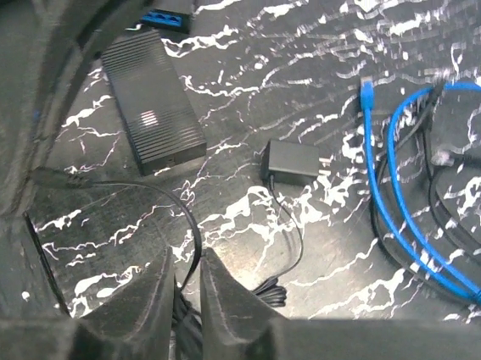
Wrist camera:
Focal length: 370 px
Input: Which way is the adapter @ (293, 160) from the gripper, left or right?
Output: For the adapter @ (293, 160), it's right.
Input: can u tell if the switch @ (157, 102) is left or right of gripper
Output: It's left for the switch @ (157, 102).
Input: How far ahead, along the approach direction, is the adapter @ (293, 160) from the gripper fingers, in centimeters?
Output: The adapter @ (293, 160): 17.1 cm.
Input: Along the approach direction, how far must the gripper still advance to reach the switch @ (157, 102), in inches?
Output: Roughly 8.9 in.
